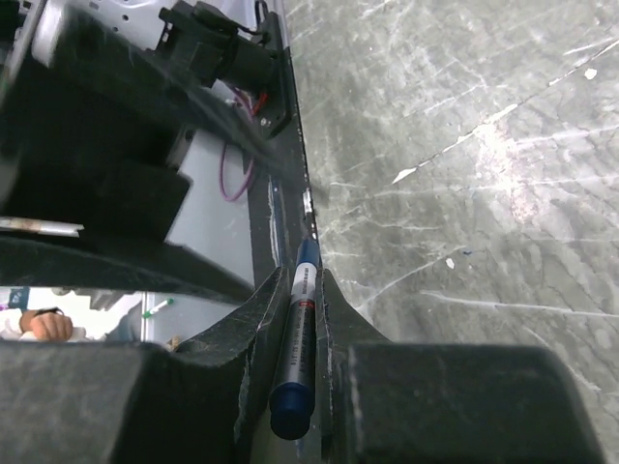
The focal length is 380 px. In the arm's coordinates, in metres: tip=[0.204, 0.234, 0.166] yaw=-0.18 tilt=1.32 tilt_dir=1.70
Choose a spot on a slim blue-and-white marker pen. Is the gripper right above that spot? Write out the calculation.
Slim blue-and-white marker pen: pixel (298, 338)
Going straight down, the gripper lands at: (492, 304)
Offset right in the picture: about 0.028 m, after correcting for the viewing angle (in raw pixels, the point is left of the landing spot)
Offset up in the picture: about -0.023 m
Picture right, in the arm's axes = (cos(yaw), sin(yaw)) = (cos(-0.18), sin(-0.18)) = (0.984, -0.179)
Picture up, in the arm's axes = (-sin(yaw), cos(yaw)) = (0.179, 0.984)
Move = offset right * picture right + offset up * picture up = 0.028 * (0.984, -0.179) + (-0.023) * (0.179, 0.984) = (0.023, -0.028) m
Goal = tip + move = (0.204, 0.234) + (0.023, -0.028) = (0.227, 0.206) m
Length of the move = sqrt(0.023^2 + (-0.028)^2) = 0.036 m
Lined up (within 0.02 m)? 0.036 >= 0.02, so no
